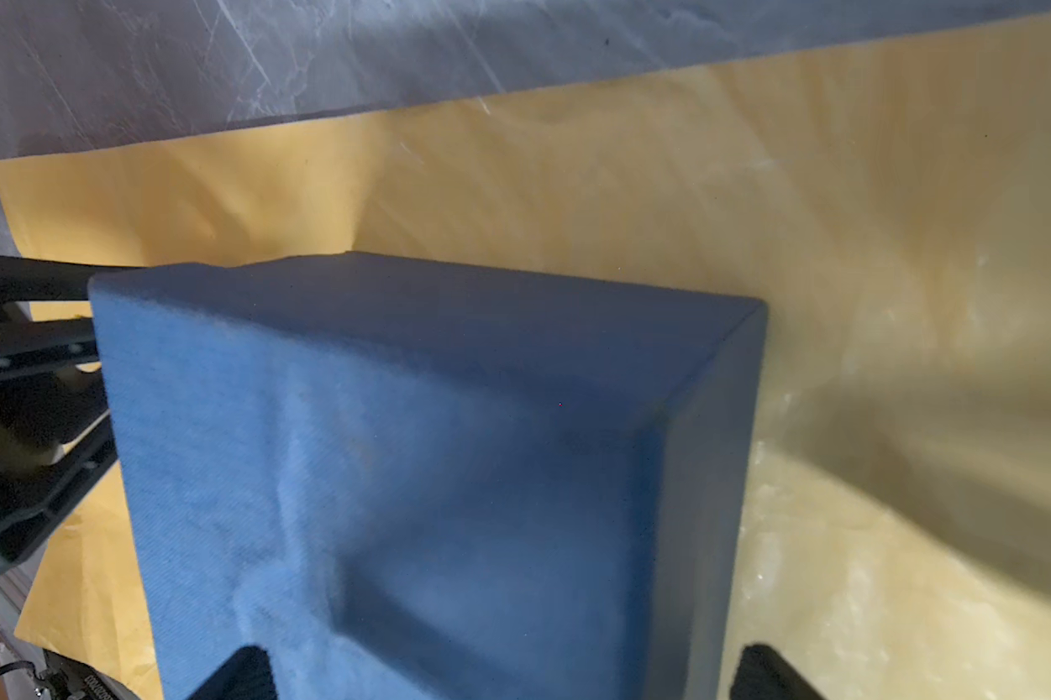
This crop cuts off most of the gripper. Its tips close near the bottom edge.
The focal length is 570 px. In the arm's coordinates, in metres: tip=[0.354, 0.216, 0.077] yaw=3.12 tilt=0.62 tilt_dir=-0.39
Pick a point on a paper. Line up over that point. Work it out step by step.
Paper: at (1019, 211)
Where the gripper would land: (504, 678)
Error right in the image ≈ 0.061 m
Error up in the image ≈ 0.071 m
Image right, in the arm's axes = (cos(yaw), sin(yaw)) = (cos(3.12), sin(3.12)) = (-1.000, 0.022)
Image up, in the arm's axes = (-sin(yaw), cos(yaw)) = (-0.022, -1.000)
Move = error right × image right + error up × image up = 0.061 × (-1.000, 0.022) + 0.071 × (-0.022, -1.000) = (-0.063, -0.070) m
New position = tip + move = (0.354, 0.216) + (-0.063, -0.070) = (0.291, 0.146) m
Length of the move = √((-0.063)² + (-0.070)²) = 0.094 m
Lined up already (within 0.02 m)? 0.094 ≥ 0.02, so no
